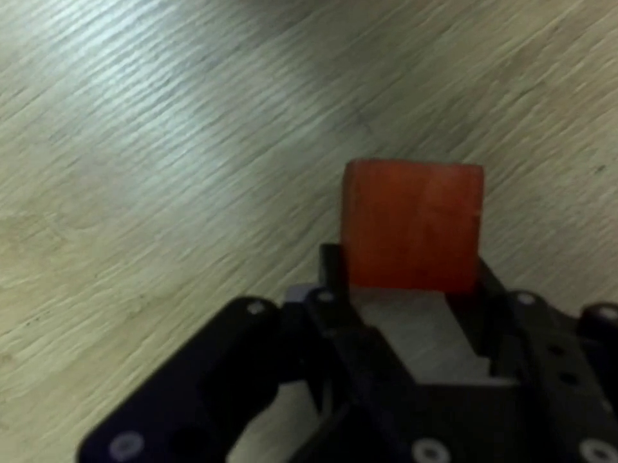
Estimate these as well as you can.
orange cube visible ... Yep
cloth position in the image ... Cloth not found
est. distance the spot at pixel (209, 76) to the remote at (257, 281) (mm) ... Not in the image
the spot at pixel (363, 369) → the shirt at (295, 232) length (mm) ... Not found
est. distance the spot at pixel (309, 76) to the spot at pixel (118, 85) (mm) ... 72
